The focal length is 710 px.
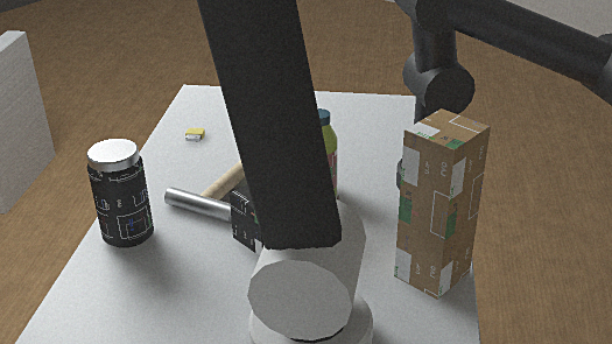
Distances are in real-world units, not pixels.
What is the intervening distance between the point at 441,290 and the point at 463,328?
5.8cm

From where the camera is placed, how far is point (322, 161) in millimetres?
676

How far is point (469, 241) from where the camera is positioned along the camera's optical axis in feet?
2.87

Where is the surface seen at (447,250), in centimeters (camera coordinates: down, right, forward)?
(9.3, 16.7, 83.4)

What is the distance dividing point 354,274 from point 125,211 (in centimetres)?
35.6

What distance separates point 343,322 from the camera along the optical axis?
71.3cm

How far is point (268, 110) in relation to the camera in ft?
2.05

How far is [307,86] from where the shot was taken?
0.64m

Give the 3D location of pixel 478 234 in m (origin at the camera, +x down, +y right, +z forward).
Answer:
(0.225, 0.616, 2.507)

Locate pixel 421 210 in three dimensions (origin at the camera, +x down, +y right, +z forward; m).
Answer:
(0.045, 0.135, 0.826)

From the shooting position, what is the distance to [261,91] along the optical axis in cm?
61.6

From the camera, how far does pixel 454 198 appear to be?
2.616 feet

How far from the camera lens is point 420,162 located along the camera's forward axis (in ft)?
2.62

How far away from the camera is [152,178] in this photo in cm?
111.9
